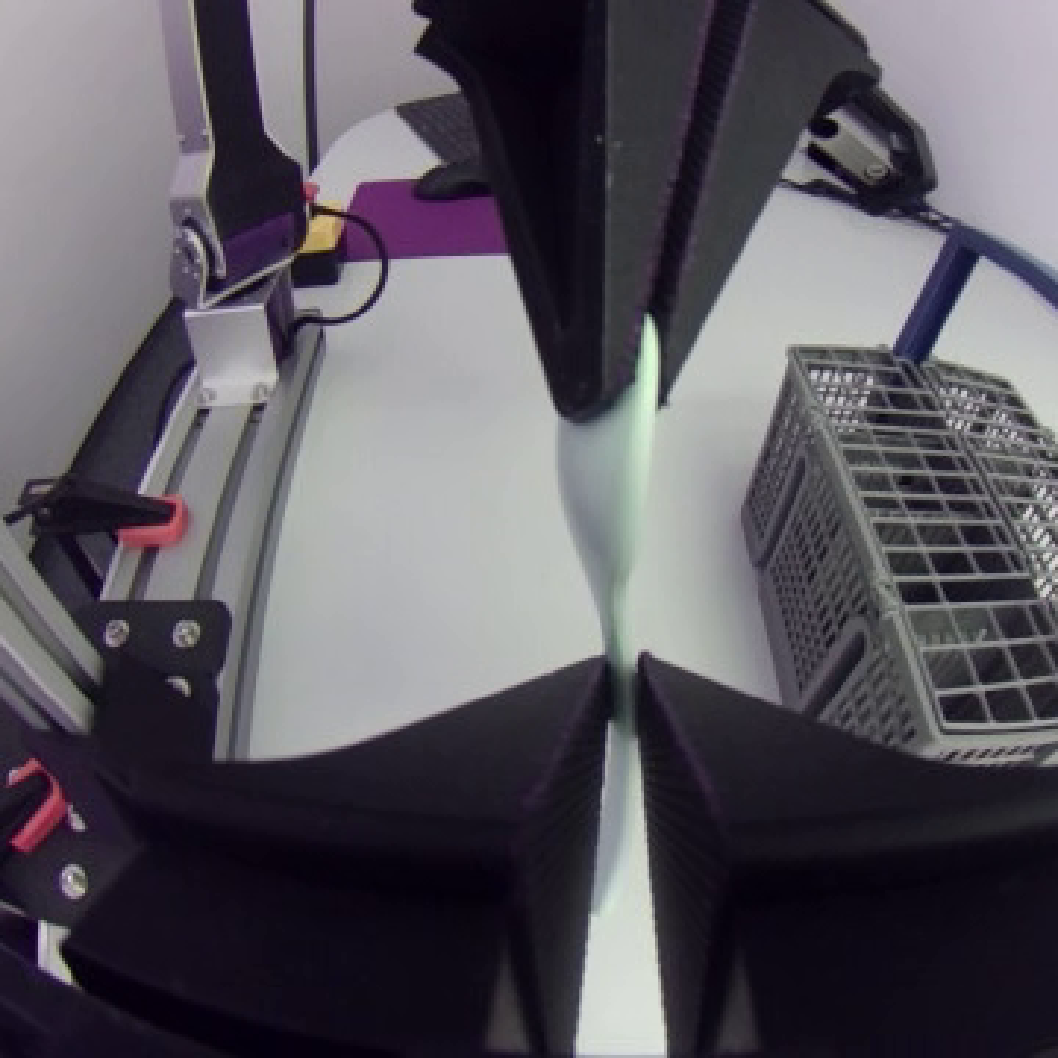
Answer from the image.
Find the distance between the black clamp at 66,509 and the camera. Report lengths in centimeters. 25.1 centimetres
